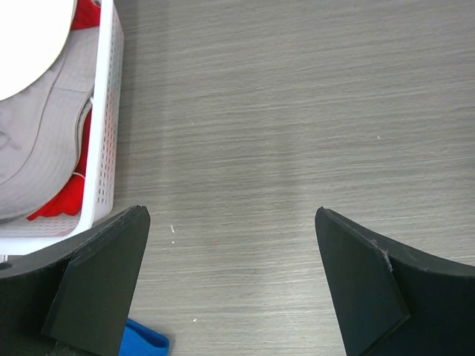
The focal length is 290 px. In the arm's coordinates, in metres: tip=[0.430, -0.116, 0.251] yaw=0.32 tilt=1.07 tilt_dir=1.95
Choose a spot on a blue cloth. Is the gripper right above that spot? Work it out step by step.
Blue cloth: at (141, 341)
Spot straight below the gripper: (253, 228)
Gap right in the image ≈ -0.140 m
Gap up in the image ≈ -0.138 m
Image right, in the arm's axes = (cos(yaw), sin(yaw)) = (cos(0.32), sin(0.32)) = (0.949, 0.315)
Image up, in the arm's axes = (-sin(yaw), cos(yaw)) = (-0.315, 0.949)
Move = gap right × image right + gap up × image up = -0.140 × (0.949, 0.315) + (-0.138) × (-0.315, 0.949) = (-0.089, -0.175) m
Target = tip + move = (0.430, -0.116) + (-0.089, -0.175) = (0.341, -0.291) m
Length of the move = √((-0.089)² + (-0.175)²) = 0.196 m
Lined up (within 0.02 m)? 0.196 ≥ 0.02, so no
